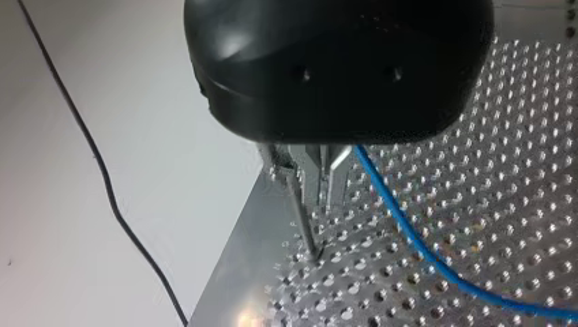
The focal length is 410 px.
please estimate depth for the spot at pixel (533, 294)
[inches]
11.5 in

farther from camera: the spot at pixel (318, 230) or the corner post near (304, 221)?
the spot at pixel (318, 230)

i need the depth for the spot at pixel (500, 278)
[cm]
30.2 cm

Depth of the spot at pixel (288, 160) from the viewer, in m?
0.239 m

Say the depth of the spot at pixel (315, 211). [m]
0.355 m

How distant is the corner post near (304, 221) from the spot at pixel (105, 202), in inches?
8.7 in

